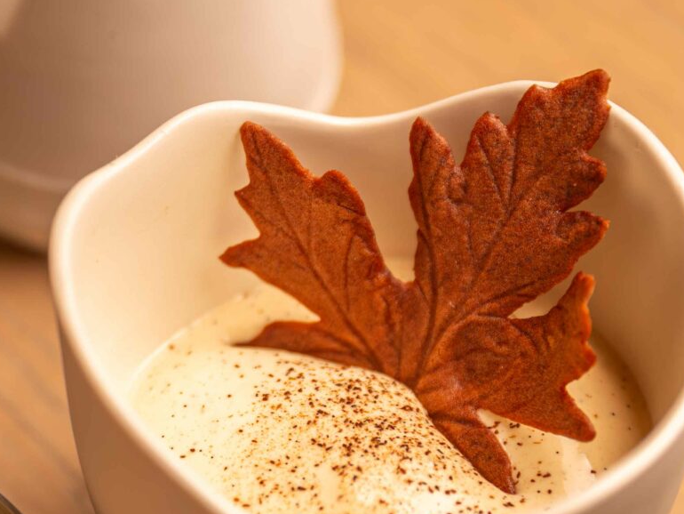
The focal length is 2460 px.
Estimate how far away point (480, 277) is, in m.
0.42
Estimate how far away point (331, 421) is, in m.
0.41
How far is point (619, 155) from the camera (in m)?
0.41
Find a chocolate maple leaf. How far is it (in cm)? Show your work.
Position in the image: (453, 267)
Opposite edges: (221, 260), (593, 280)
Apparent size = √((593 - 221)² + (280 - 260)²) = 373 px
True size ≈ 6.3 cm
Distance = focal length · true size / apparent size = 2460 · 6.3 / 373 = 41.5 cm
